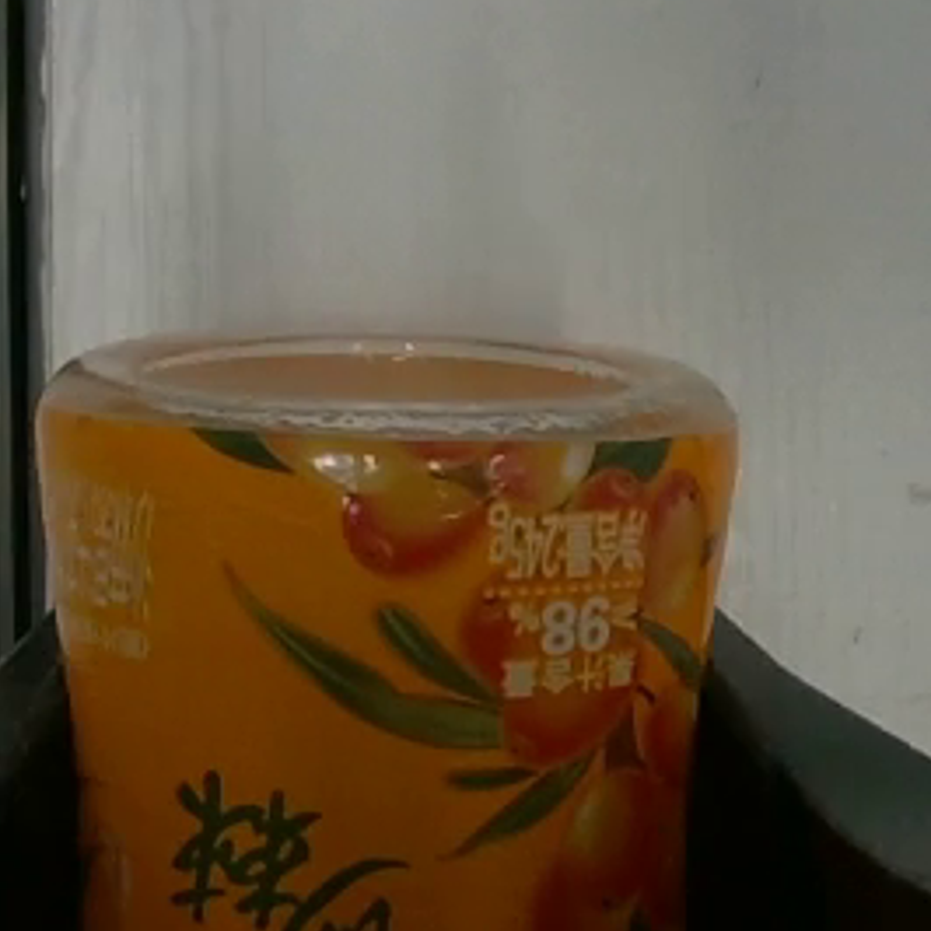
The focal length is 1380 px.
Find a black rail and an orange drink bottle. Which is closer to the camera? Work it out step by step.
Black rail: pixel (12, 71), depth ≈ 16.7 cm
Orange drink bottle: pixel (379, 740), depth ≈ 8.8 cm
Compare the depths: 8.8 < 16.7
Closer to the camera: orange drink bottle
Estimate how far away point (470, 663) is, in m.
0.089
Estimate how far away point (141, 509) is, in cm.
9.1
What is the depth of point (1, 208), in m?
0.167
